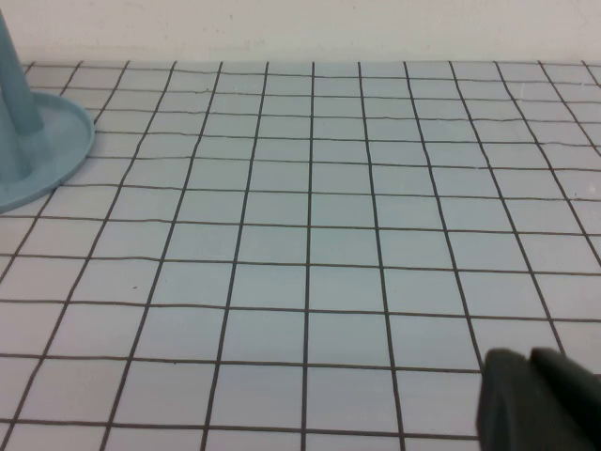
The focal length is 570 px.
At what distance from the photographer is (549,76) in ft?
1.703

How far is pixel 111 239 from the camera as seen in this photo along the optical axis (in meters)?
0.343

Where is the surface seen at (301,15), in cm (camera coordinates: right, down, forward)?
(0.8, -18.9, 49.6)

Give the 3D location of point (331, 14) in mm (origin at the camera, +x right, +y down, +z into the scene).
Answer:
(33, -190, 498)

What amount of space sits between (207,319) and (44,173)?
16.6cm

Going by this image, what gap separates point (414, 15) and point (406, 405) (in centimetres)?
36.6

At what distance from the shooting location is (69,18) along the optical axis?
48.3cm

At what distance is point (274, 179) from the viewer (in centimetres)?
39.3

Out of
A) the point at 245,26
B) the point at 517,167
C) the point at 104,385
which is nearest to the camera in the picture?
the point at 104,385

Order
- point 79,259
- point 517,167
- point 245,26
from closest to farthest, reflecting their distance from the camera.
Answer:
point 79,259
point 517,167
point 245,26

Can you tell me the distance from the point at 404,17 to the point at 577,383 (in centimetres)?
46.5

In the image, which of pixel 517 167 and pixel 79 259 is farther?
pixel 517 167

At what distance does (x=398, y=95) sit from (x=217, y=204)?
0.206m

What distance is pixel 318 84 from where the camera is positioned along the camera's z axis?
495mm

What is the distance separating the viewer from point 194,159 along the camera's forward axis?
0.406 metres

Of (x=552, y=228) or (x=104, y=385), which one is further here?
(x=552, y=228)

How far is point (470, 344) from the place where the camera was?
0.971ft

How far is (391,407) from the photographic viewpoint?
0.267 metres

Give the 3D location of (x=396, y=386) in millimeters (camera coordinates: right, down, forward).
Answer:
(50, 75, 276)

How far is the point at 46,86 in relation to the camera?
471 mm

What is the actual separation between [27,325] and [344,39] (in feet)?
1.187

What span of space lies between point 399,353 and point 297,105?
0.818 ft

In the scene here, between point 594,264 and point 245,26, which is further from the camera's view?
point 245,26
